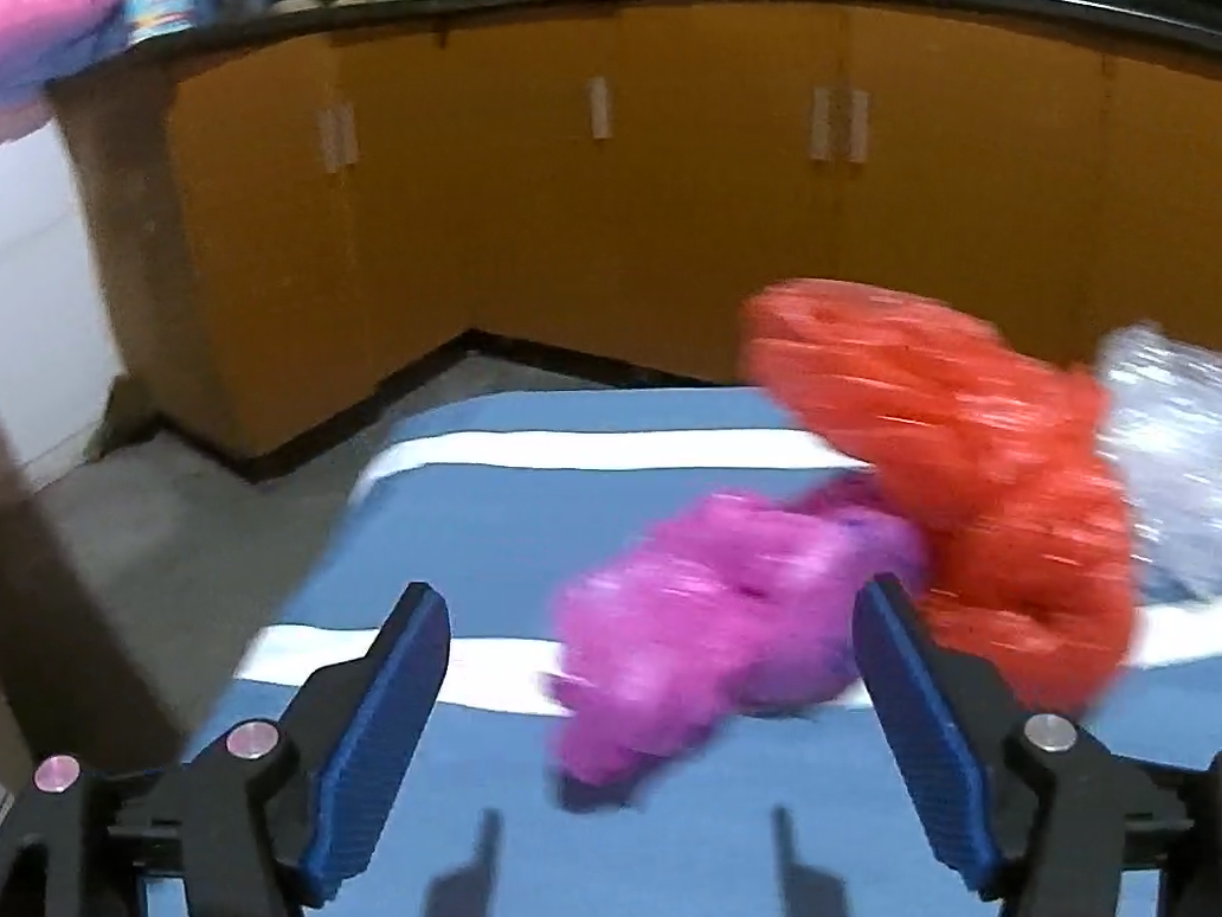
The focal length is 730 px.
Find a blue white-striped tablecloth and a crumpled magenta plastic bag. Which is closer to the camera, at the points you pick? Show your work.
Blue white-striped tablecloth: at (467, 532), depth ≈ 28.5 cm
Crumpled magenta plastic bag: at (716, 641), depth ≈ 18.6 cm
Comparison: 18.6 < 28.5
Answer: crumpled magenta plastic bag
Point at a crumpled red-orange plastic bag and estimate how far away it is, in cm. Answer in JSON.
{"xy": [963, 474], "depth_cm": 18.5}
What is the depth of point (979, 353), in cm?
19.2
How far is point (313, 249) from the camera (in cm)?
112.8
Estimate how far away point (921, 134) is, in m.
0.942
